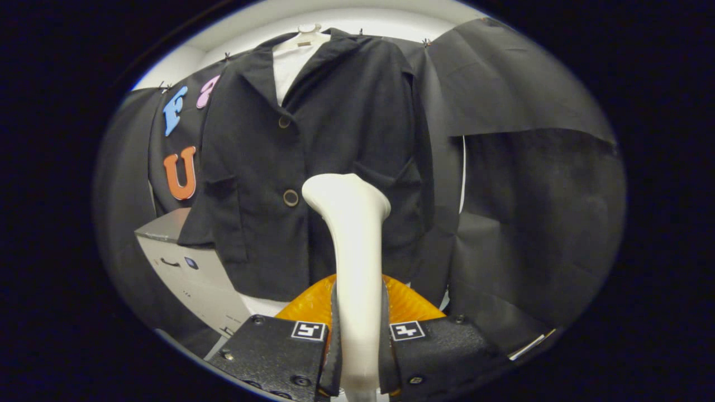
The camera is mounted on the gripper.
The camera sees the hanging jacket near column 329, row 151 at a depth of 23 cm.
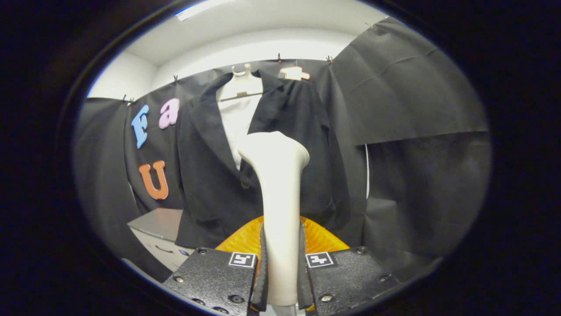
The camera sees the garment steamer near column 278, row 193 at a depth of 12 cm.
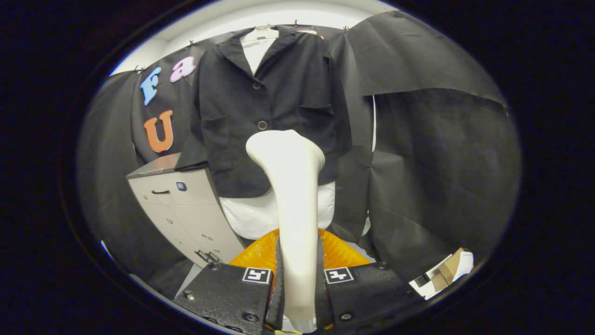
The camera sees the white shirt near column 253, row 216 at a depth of 42 cm.
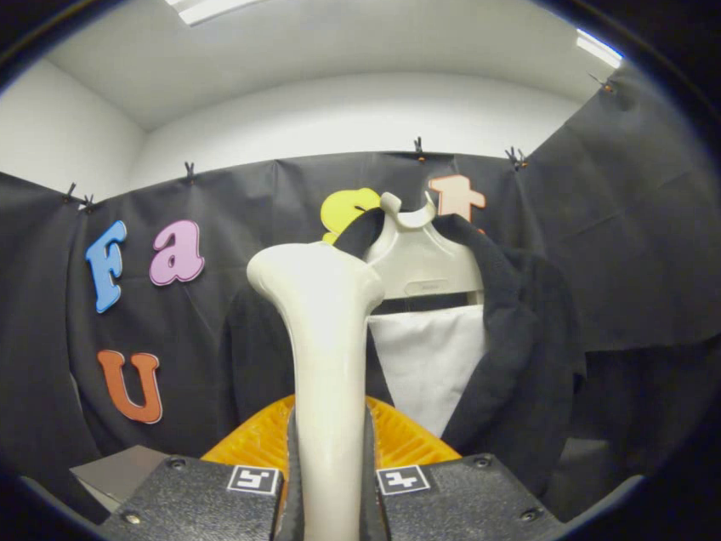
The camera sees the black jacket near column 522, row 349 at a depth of 21 cm.
